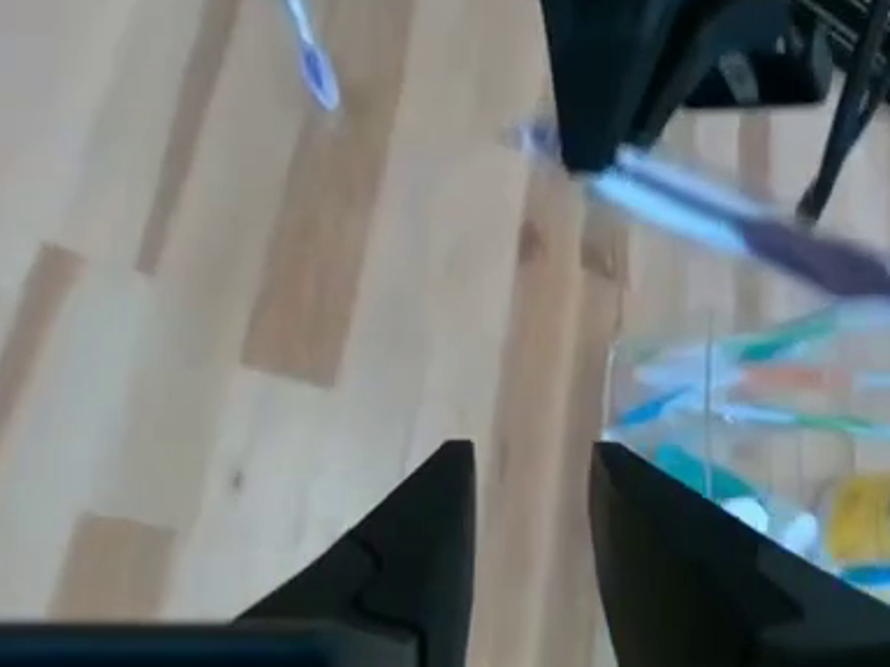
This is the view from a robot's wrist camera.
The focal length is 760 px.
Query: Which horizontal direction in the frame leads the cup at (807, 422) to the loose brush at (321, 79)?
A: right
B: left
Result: B
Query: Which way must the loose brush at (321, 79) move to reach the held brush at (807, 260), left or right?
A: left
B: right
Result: B
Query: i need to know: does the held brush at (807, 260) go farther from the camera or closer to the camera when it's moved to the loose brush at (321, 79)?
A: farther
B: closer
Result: A
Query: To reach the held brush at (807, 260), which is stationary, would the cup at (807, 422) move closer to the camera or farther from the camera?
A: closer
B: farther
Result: A
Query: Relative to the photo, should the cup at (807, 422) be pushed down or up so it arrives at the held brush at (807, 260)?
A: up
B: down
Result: A
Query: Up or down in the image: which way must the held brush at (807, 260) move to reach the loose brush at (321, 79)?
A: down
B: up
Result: B
